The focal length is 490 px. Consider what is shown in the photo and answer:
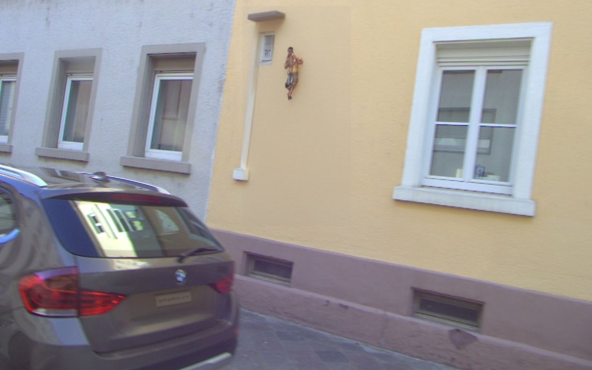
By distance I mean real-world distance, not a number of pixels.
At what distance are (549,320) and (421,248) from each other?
1428 millimetres

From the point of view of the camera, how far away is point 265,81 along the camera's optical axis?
6826mm

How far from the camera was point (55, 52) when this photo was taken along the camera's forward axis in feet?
30.1

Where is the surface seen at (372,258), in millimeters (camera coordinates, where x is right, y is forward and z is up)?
(902, 5705, -829)

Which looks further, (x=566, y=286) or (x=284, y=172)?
(x=284, y=172)

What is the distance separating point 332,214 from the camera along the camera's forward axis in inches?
238

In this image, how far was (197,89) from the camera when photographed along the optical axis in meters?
7.34

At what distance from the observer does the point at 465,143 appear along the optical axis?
5.97m

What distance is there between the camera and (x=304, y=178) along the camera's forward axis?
6.20 meters

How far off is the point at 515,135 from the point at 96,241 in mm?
4681

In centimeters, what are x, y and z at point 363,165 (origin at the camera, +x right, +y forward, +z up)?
(81, 591, 22)

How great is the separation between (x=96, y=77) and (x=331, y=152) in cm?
477

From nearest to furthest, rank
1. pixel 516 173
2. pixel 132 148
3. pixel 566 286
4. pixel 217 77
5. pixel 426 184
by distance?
pixel 566 286 < pixel 516 173 < pixel 426 184 < pixel 217 77 < pixel 132 148

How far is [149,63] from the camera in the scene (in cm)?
799

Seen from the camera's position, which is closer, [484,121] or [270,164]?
[484,121]

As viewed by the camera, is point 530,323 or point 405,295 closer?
point 530,323

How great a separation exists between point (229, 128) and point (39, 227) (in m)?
4.56

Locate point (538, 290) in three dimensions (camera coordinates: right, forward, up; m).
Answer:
(2.42, 4.83, -1.01)

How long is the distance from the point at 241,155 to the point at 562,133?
394cm

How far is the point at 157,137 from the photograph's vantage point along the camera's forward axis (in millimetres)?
8332

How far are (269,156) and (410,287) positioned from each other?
272 centimetres

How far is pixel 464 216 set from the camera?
207 inches

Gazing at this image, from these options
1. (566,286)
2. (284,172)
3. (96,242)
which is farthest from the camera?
(284,172)
